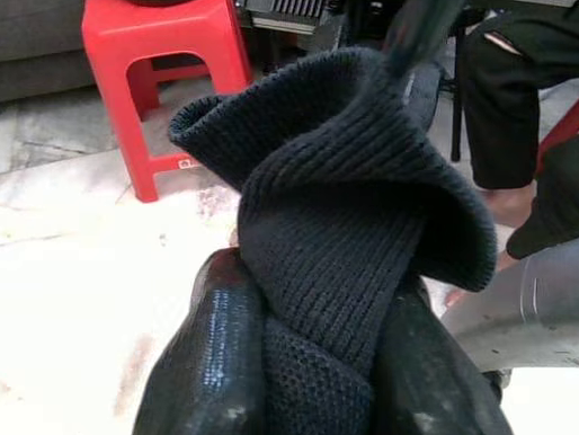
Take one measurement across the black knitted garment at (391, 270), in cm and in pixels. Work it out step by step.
Physical span ~ 3.5 cm
Edge pixels: (268, 302), (494, 244)
Span in the image = sqrt((494 - 268)**2 + (302 - 244)**2) = 233 px
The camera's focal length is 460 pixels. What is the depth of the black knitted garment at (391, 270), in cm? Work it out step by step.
Depth = focal length * physical span / span in the image = 460 * 3.5 / 233 = 6.9 cm
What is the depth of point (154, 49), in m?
0.853
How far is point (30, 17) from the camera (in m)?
1.020
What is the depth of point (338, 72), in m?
0.066
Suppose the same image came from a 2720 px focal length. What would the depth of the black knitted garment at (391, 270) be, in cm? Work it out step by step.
Depth = focal length * physical span / span in the image = 2720 * 3.5 / 233 = 40.9 cm
